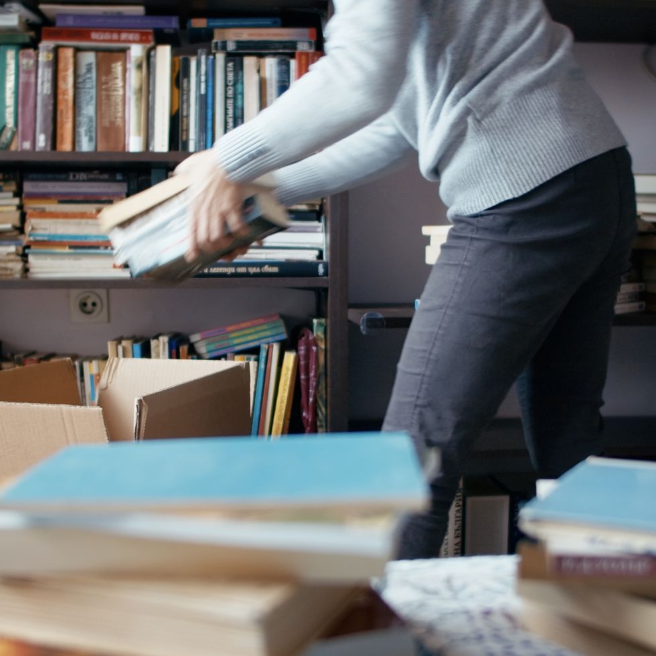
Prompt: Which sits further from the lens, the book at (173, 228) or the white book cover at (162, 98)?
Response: The white book cover

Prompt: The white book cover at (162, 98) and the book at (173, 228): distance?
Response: 0.9 meters

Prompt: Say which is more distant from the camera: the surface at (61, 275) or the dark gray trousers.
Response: The surface at (61, 275)

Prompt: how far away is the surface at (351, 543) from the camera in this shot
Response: 1.1 meters

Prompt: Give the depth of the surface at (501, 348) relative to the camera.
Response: 1.7 meters

